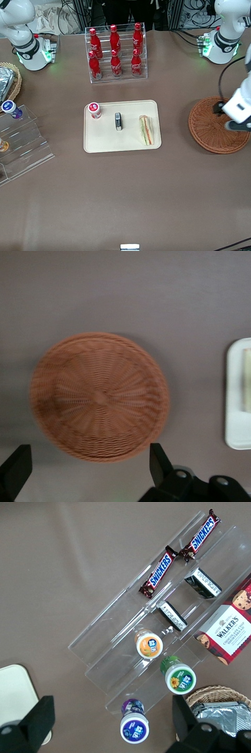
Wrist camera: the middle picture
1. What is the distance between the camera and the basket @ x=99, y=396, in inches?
18.2 inches
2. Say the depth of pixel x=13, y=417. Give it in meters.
0.498 meters
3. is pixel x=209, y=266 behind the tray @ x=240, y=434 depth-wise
no
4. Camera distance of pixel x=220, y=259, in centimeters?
39.2 centimeters
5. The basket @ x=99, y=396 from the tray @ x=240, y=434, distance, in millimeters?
347 millimeters
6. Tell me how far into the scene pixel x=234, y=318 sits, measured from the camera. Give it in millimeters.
421 millimeters
